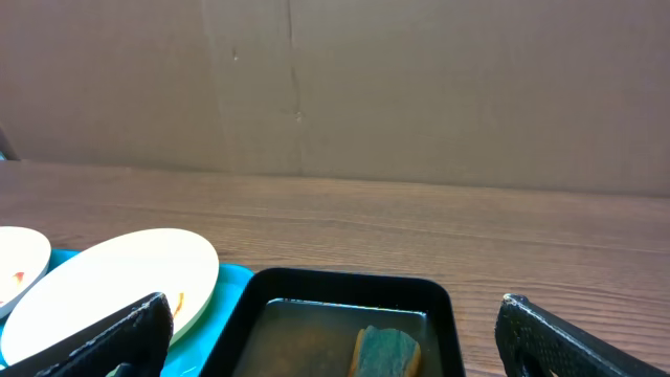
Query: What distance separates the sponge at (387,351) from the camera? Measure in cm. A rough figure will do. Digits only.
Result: 26
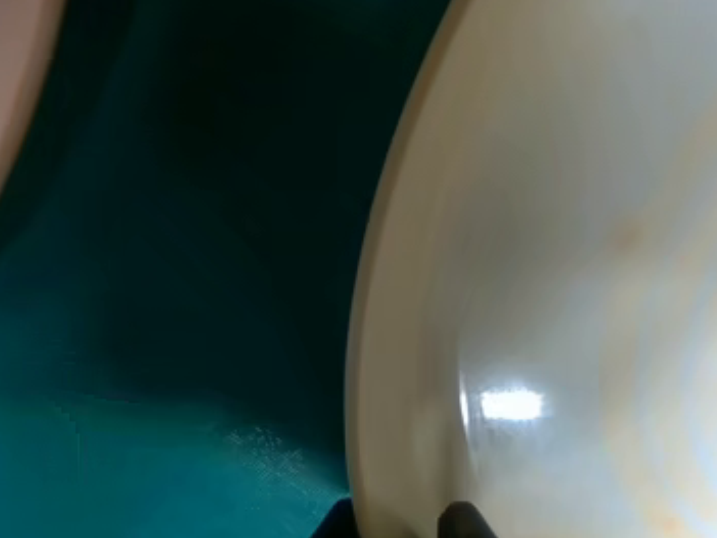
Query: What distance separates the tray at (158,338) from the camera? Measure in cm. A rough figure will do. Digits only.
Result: 9
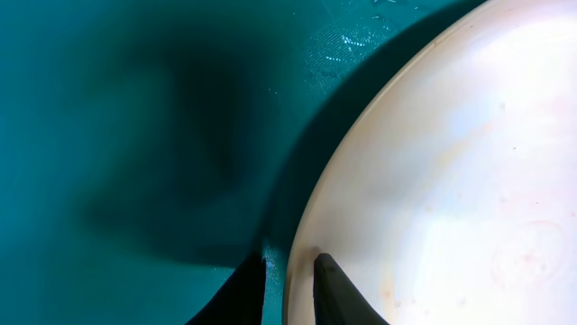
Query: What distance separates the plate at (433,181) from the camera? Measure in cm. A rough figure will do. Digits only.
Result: 10
